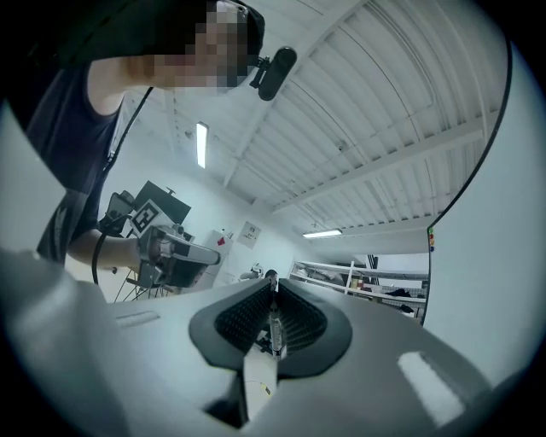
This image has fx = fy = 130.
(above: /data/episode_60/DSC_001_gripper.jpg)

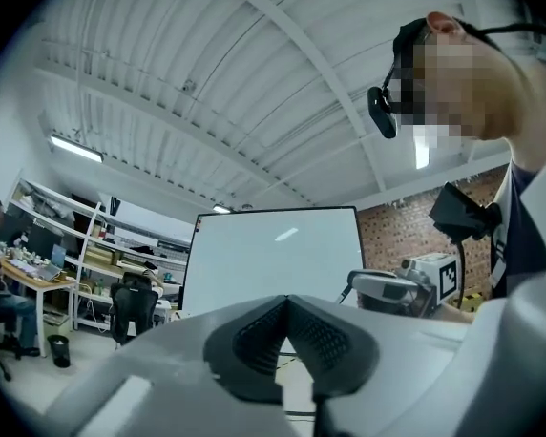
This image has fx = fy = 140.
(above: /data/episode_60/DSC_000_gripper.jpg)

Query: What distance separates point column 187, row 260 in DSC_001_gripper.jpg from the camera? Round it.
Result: 0.2 meters.
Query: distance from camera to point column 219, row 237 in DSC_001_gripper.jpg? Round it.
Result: 2.4 meters.
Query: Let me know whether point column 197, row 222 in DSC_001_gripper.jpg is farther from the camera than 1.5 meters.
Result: Yes.
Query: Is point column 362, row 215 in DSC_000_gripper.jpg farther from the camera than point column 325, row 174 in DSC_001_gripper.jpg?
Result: Yes.
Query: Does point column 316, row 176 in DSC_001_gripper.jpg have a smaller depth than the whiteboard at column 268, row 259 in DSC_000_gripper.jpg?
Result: No.
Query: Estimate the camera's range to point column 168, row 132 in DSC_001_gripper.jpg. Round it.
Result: 2.0 meters.
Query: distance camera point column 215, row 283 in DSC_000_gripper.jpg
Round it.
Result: 0.8 meters.
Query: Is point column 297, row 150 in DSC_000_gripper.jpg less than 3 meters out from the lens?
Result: Yes.
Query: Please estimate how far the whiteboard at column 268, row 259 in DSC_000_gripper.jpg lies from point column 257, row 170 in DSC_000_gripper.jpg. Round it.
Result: 1.6 meters.
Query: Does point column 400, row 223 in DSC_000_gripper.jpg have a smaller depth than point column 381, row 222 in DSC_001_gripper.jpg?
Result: Yes.
